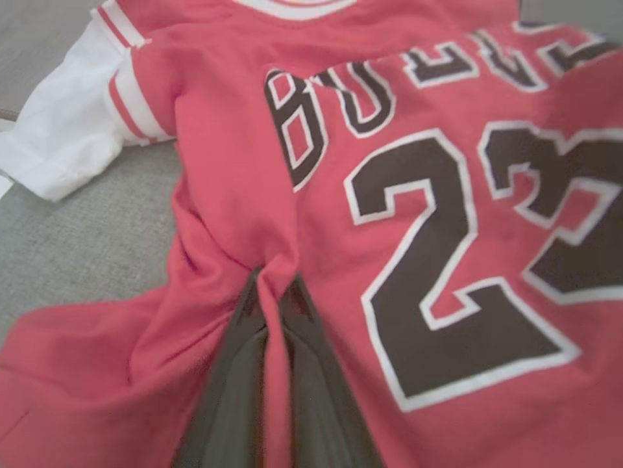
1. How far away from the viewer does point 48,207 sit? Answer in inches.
4.7 in.
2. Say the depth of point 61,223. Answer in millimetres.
116 mm.
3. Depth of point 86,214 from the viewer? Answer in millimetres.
120 mm.
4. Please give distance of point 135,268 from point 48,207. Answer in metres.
0.051 m.
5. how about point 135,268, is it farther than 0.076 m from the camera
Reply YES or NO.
YES.
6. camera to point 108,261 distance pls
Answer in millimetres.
112 mm.
